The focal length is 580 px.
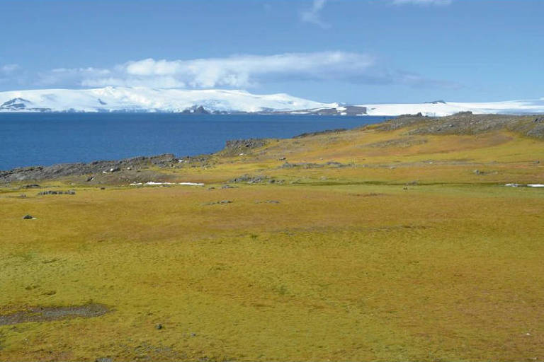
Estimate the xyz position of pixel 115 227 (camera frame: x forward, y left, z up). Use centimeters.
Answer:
(4316, 1171, -348)

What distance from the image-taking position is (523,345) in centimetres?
2050

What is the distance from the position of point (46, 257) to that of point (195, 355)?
18.5 metres

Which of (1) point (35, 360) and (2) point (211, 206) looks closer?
(1) point (35, 360)

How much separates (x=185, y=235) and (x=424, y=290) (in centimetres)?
1848

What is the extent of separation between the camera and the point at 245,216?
46125 mm

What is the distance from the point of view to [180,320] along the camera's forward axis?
24000mm

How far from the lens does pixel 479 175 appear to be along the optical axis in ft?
221

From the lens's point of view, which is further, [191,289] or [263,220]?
[263,220]

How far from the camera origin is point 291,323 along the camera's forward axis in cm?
2338

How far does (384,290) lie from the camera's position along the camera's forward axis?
1099 inches

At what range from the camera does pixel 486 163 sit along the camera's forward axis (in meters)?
77.8

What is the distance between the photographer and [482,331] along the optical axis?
22.1 metres

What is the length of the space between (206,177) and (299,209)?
104 feet

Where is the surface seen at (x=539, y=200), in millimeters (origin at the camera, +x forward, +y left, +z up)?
(50438, -23428, -1707)

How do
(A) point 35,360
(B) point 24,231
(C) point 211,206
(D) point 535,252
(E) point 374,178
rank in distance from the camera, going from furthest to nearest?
1. (E) point 374,178
2. (C) point 211,206
3. (B) point 24,231
4. (D) point 535,252
5. (A) point 35,360

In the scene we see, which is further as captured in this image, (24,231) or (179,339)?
(24,231)

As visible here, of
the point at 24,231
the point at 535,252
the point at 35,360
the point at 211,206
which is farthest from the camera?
the point at 211,206

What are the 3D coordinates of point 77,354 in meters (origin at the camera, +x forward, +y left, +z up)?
(20.56, 6.95, -6.21)

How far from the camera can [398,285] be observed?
94.7 feet

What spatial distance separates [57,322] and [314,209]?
1090 inches

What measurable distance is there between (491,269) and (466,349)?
12.4 metres

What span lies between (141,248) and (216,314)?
45.1ft
